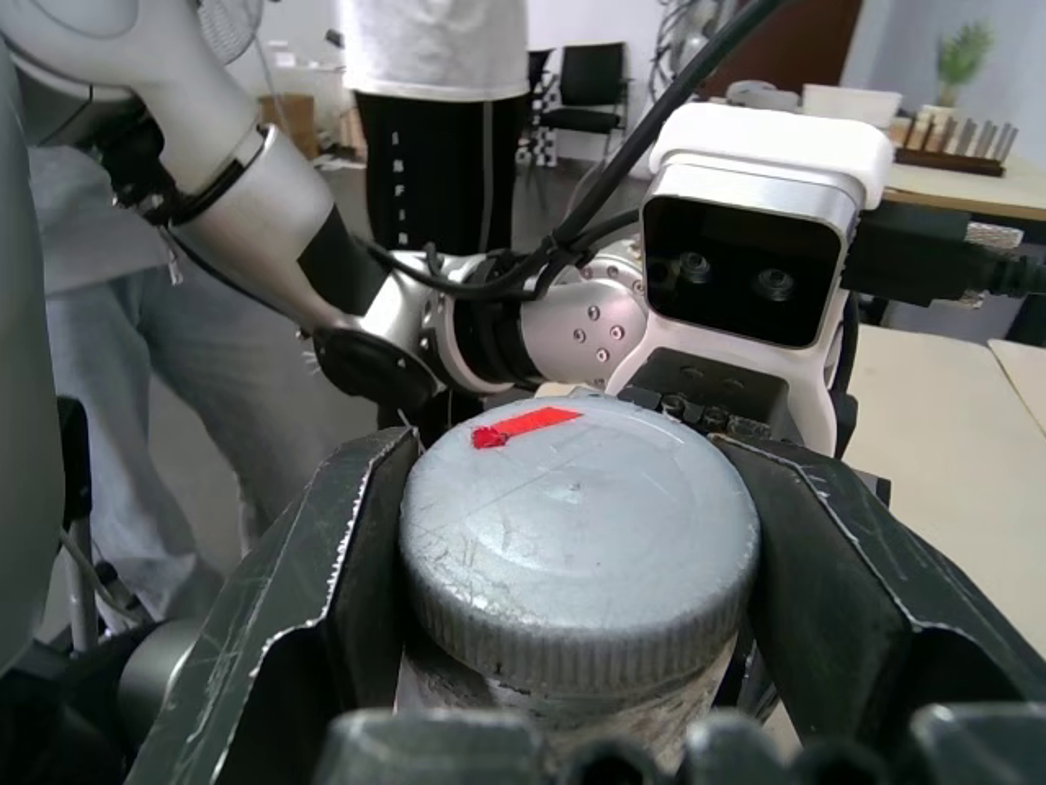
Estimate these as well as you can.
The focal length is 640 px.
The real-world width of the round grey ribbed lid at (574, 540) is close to 4 centimeters.
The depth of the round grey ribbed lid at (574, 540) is 8 centimeters.
